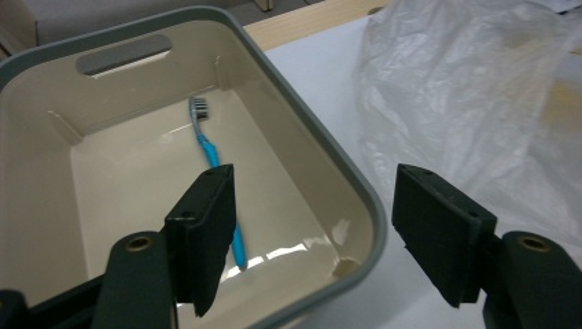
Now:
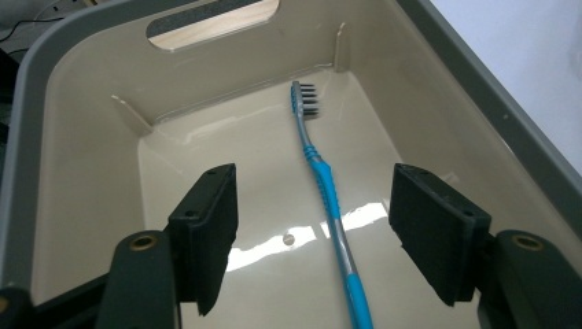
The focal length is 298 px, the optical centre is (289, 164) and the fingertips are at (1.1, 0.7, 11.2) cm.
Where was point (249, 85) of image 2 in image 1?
[159, 103]
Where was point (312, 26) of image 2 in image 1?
[196, 59]
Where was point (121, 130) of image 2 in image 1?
[56, 140]
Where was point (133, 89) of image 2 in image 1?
[66, 106]
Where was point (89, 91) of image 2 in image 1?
[31, 106]
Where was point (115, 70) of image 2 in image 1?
[51, 92]
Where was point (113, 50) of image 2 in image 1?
[49, 77]
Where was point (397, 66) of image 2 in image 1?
[259, 86]
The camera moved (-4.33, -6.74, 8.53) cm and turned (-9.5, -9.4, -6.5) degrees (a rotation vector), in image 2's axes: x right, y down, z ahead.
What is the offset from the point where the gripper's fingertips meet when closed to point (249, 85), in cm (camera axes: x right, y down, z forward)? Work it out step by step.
In image 1: (159, 103)
Lens distortion: small
Corrected for the turn = (159, 103) rotated by (9.5, 9.4, 6.5) degrees = (219, 42)
Parallax in y = 42 - 85 = -43 px
Pixels from centre = 42 - 164 = -122 px
Depth = (focal length * move down - pixels from centre * move ahead) / parallax = (298 * (-6.74) - (-122) * 8.53) / (-43) = (-2008.52 - (-1040.66)) / (-43) = -967.86 / (-43) = 22.5 cm
Right of the camera = (x - centre x) * depth / focal length = (249 - 289) * 22.5 / 298 = -3.0 cm
Down from the camera = (y - centre y) * depth / focal length = (85 - 164) * 22.5 / 298 = -6.0 cm
From the fingertips = (right, down, depth) - fingertips = (-3.0, -6.0, 22.5) - (1.1, 0.7, 11.2) = (-4.1, -6.7, 11.3) cm
Would the fingertips close on that exact spot? no
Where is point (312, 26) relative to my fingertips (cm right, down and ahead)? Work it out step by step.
In image 1: (196, 59)
Lens distortion: small
Corrected for the turn = (196, 59) rotated by (9.5, 9.4, 6.5) degrees = (258, -3)
Parallax in x = 258 - 312 = -54 px
Pixels from centre = 258 - 289 = -31 px
Depth = (focal length * move right - pixels from centre * move ahead) / parallax = (298 * (-4.33) - (-31) * 8.53) / (-54) = (-1290.34 - (-264.43)) / (-54) = -1025.91 / (-54) = 19.0 cm
Right of the camera = (x - centre x) * depth / focal length = (312 - 289) * 19.0 / 298 = 1.5 cm
Down from the camera = (y - centre y) * depth / focal length = (26 - 164) * 19.0 / 298 = -8.8 cm
From the fingertips = (right, down, depth) - fingertips = (1.5, -8.8, 19.0) - (1.1, 0.7, 11.2) = (0.4, -9.5, 7.8) cm
Would the fingertips close on that exact spot? no
